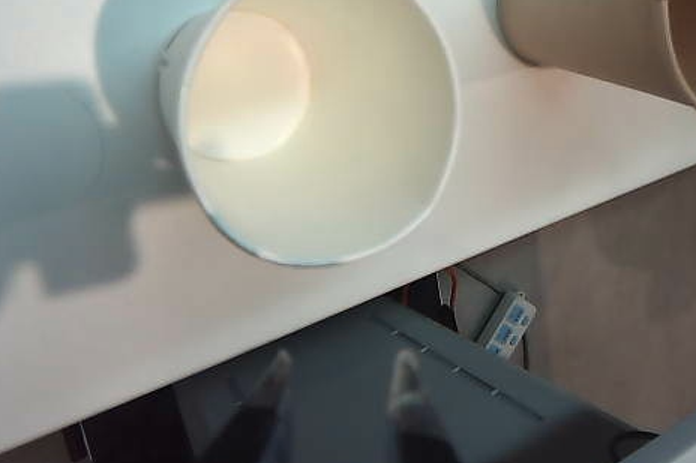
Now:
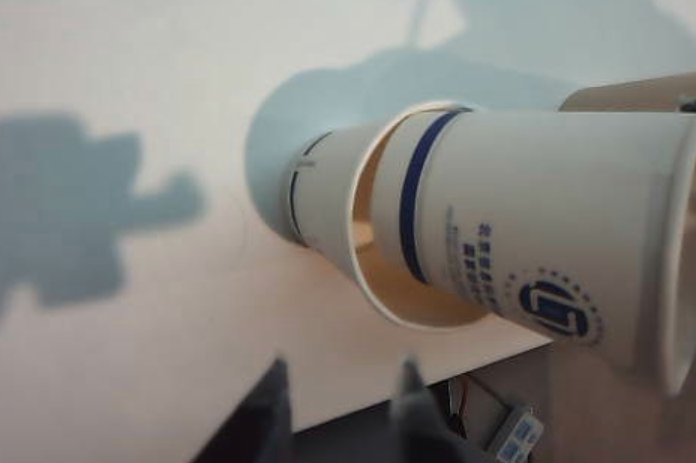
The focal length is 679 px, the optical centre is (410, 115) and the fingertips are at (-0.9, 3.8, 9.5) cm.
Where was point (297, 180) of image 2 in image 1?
[160, 84]
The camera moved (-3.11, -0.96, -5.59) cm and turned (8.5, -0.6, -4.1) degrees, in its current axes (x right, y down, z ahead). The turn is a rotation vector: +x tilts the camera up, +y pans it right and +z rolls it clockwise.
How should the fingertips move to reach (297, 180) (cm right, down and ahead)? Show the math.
Same point in image 1: (160, 84)
Lens distortion: small
Corrected for the turn = (160, 84) rotated by (-8.5, 0.6, 4.1) degrees = (167, 167)
Parallax in x = 167 − 297 = -130 px
Pixels from centre = 167 − 410 = -243 px
Depth = (focal length × move right − pixels from centre × move ahead) ÷ parallax = (679 × (-3.11) − (-243) × (-5.59)) ÷ (-130) = (-2111.69 − 1358.37) ÷ (-130) = -3470.06 ÷ (-130) = 26.7 cm
Right of the camera = (x − centre x) × depth ÷ focal length = (297 − 410) × 26.7 ÷ 679 = -4.4 cm
Down from the camera = (y − centre y) × depth ÷ focal length = (180 − 115) × 26.7 ÷ 679 = 2.6 cm
From the fingertips = (right, down, depth) − fingertips = (-4.4, 2.6, 26.7) − (-0.9, 3.8, 9.5) = (-3.5, -1.2, 17.2) cm
Would closing now pinch that exact spot? no
